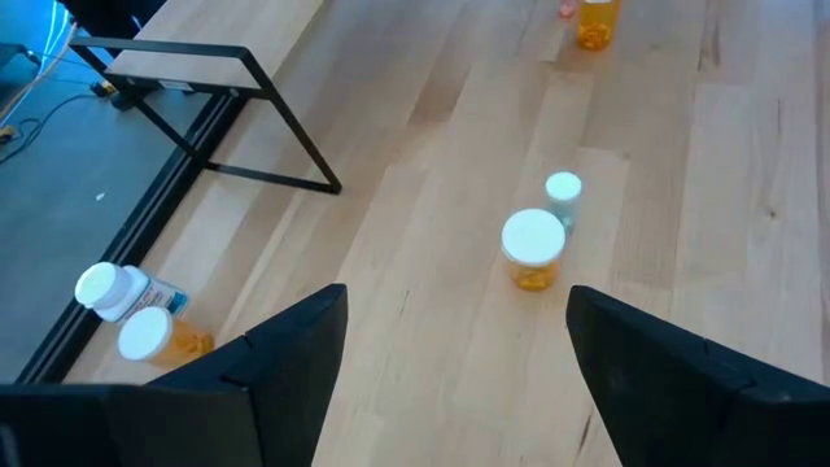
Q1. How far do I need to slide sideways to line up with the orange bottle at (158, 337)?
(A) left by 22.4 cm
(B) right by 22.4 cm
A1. A

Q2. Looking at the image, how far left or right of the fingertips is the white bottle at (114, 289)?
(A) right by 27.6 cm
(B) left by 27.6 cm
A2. B

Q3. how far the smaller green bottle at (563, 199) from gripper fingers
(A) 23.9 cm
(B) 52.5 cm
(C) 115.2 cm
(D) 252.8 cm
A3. A

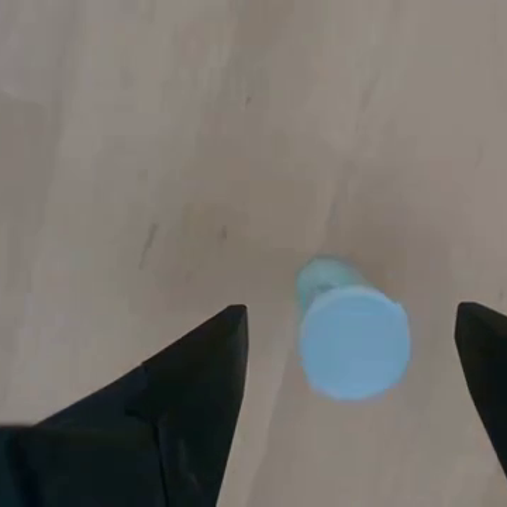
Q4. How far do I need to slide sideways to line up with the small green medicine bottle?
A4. left by 0.3 cm

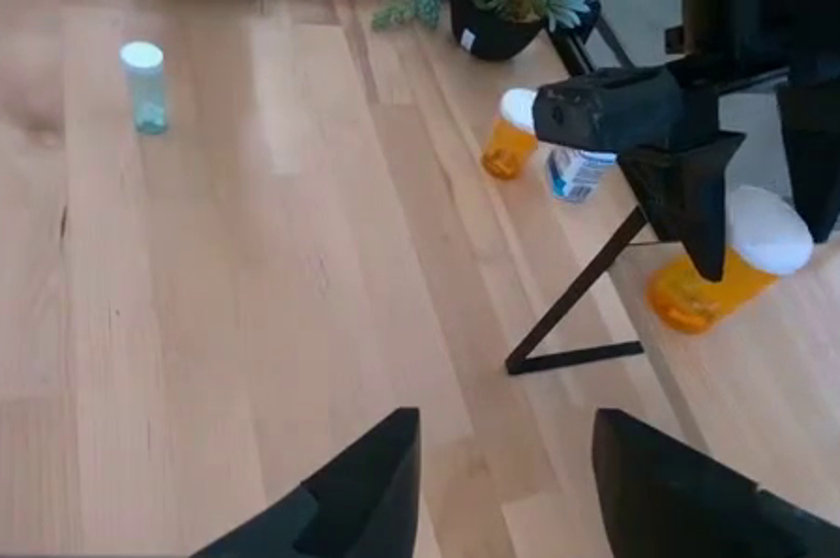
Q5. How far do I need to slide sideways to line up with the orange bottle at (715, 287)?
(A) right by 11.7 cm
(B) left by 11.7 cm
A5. A

